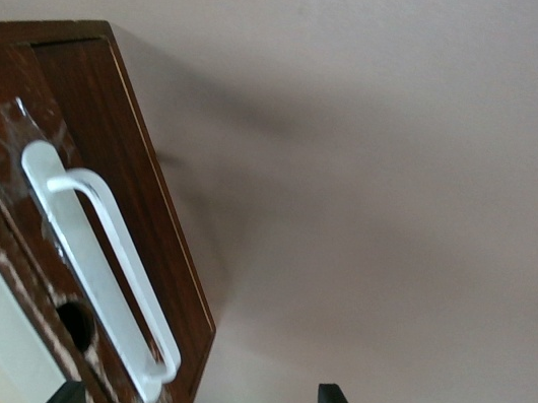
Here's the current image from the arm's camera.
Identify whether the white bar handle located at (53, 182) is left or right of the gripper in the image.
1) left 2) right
1
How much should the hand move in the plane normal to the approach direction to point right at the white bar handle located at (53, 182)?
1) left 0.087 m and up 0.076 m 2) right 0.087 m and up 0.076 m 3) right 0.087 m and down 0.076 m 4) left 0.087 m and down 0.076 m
1
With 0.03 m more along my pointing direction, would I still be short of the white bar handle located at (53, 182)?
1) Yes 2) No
1
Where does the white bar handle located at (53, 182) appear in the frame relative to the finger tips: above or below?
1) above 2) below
1
